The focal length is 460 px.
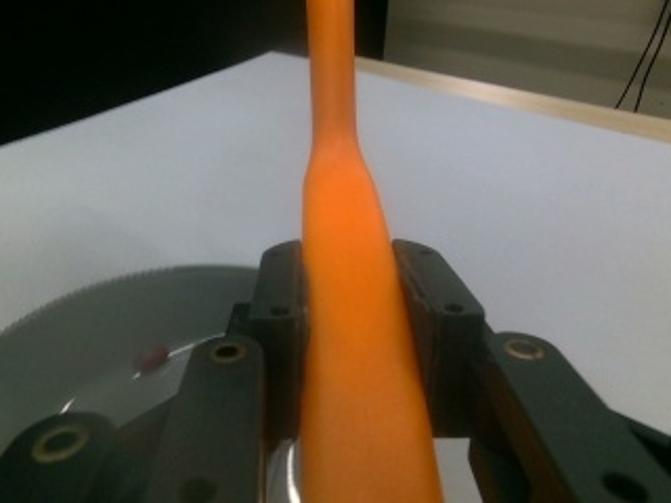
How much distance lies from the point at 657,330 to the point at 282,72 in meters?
0.422

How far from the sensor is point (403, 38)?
1.523m

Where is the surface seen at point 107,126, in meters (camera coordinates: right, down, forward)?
(-0.207, -0.114, 0.399)

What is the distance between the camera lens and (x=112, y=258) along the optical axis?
0.251 m

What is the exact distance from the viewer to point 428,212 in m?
0.280

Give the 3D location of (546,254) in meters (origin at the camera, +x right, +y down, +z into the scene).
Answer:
(0.111, 0.002, 0.247)

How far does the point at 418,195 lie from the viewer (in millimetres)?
296

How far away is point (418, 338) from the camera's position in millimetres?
85

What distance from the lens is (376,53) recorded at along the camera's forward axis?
1290 millimetres

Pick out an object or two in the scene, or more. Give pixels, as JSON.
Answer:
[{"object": "spatula", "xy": [342, 242]}]

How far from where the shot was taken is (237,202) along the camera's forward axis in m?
0.295

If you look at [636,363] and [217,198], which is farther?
[217,198]

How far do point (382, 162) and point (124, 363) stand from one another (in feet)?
0.722

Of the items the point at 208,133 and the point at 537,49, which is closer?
the point at 208,133

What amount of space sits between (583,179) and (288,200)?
0.630 ft

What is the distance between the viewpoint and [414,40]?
1511mm

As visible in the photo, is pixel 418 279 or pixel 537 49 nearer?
pixel 418 279

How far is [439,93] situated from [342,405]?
16.12 inches
